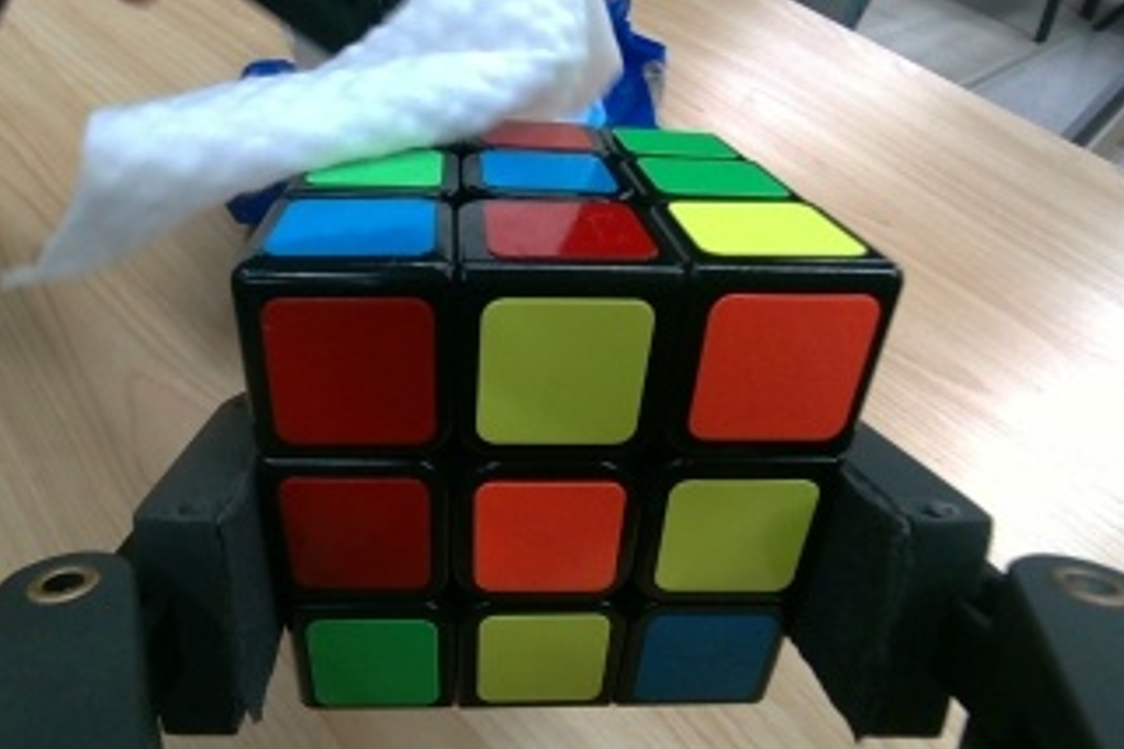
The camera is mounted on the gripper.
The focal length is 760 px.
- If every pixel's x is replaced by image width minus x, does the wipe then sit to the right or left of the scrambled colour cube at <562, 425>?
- Right.
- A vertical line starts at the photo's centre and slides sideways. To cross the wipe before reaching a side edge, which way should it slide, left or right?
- Left.
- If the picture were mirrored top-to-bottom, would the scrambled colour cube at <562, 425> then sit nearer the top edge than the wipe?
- Yes.
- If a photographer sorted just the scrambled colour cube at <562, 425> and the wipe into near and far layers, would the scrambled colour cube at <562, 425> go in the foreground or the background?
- The foreground.
